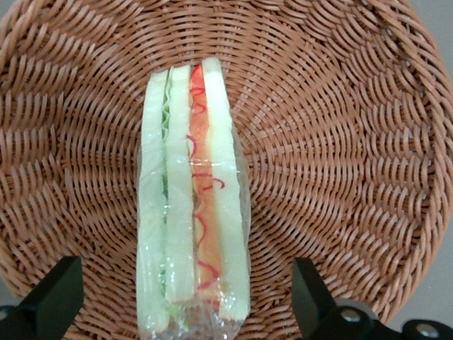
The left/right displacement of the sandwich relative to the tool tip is 0.1 centimeters to the right.
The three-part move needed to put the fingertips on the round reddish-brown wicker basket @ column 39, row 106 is 10.4 centimeters to the left, 6.7 centimeters up and 8.3 centimeters forward.
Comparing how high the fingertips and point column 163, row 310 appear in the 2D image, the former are higher.
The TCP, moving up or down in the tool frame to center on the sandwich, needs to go 2.7 centimeters up.
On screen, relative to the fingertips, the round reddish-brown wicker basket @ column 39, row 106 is higher.
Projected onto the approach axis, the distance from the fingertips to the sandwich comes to 0.9 centimeters.
